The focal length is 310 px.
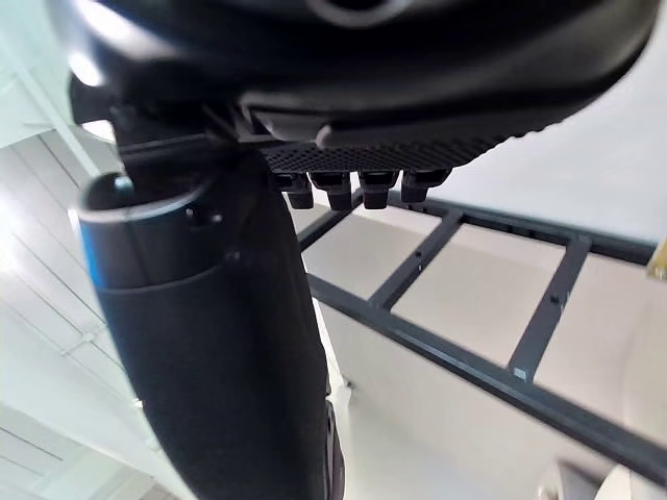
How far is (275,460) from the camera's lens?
0.210 ft

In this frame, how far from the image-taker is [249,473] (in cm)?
6.3

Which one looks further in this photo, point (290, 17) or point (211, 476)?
point (211, 476)

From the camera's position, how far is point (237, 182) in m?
0.05

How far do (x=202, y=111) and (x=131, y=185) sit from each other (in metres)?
0.02

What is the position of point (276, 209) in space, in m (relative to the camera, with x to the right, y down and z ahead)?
(-0.012, -0.008, 0.061)

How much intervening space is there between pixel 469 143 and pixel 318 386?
0.207ft

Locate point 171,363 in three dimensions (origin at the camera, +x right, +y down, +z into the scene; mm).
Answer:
(-27, 18, 51)

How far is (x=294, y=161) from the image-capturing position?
0.07 m

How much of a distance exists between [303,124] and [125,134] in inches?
1.09

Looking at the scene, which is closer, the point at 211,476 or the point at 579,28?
the point at 579,28

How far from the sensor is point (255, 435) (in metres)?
0.06

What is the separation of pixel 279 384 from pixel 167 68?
0.183 feet

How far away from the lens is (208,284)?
0.162 ft

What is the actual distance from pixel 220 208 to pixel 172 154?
0.01 m

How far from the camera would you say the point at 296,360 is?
0.216 feet

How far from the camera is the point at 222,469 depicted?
0.198 feet

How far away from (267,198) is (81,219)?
1.09 inches

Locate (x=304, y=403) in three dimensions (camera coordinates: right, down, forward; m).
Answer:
(-0.008, 0.033, 0.068)

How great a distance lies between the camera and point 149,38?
0.04 metres
